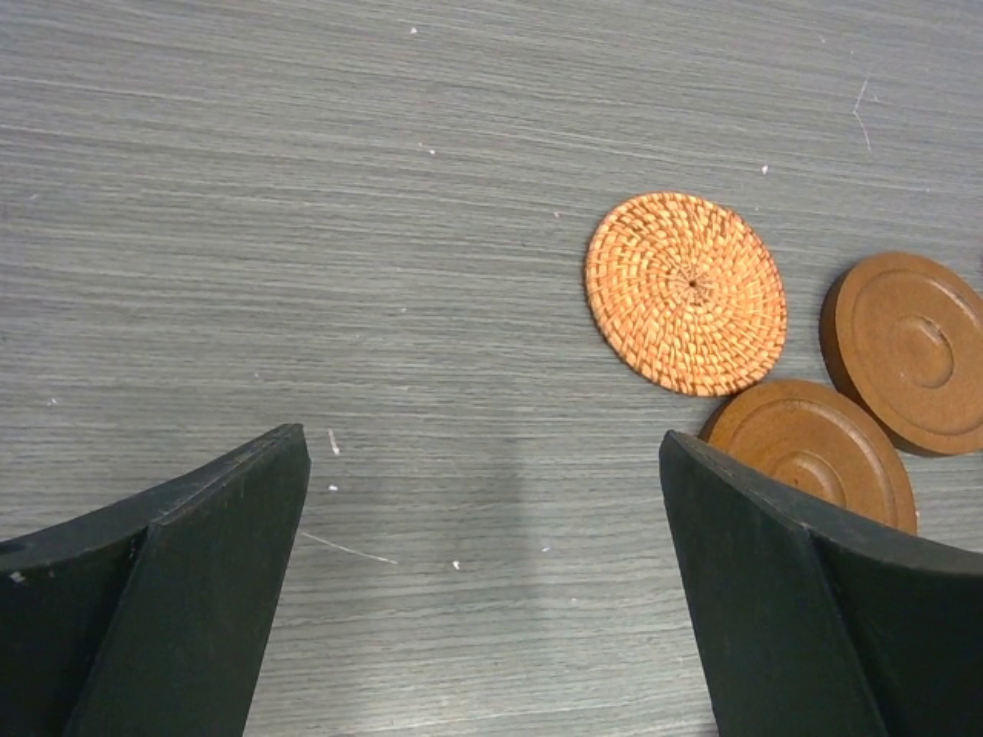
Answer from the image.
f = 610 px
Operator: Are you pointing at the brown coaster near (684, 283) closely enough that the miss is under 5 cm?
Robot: nope
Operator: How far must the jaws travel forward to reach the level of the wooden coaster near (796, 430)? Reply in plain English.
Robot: Estimated 7.2 cm.
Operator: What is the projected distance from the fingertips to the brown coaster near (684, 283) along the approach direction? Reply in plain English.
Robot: 13.4 cm ahead.
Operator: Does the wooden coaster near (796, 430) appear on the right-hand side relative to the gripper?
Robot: yep
